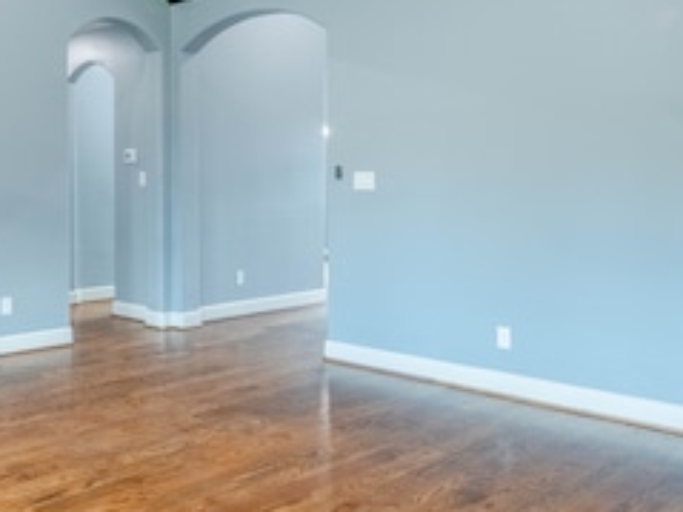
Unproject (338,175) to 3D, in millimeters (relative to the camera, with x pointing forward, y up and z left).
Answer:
(5496, 548, 55)

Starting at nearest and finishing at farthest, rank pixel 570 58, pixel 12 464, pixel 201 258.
1. pixel 12 464
2. pixel 570 58
3. pixel 201 258

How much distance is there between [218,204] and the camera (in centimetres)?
667

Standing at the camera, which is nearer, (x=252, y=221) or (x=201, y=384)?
(x=201, y=384)

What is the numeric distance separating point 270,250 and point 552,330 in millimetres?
3150

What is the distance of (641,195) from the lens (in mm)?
4409

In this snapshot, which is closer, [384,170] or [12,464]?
[12,464]

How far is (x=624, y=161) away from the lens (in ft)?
14.6

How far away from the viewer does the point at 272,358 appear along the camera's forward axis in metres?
5.49

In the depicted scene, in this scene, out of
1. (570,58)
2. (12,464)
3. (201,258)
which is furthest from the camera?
(201,258)

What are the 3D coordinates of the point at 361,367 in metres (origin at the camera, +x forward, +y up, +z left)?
(5.38, -0.71, -0.08)

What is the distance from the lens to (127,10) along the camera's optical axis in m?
5.87

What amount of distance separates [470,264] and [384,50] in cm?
144

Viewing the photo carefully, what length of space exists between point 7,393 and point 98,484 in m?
1.51

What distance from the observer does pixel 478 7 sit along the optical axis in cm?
478

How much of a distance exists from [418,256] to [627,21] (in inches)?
67.5

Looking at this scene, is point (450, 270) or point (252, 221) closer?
point (450, 270)

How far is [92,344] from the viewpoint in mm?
5703

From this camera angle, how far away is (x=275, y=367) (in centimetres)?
527

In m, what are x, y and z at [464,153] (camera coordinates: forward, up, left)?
(4.93, 0.61, -0.67)

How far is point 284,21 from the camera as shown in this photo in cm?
710

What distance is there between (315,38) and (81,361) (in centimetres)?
381

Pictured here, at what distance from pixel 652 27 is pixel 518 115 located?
0.77 meters
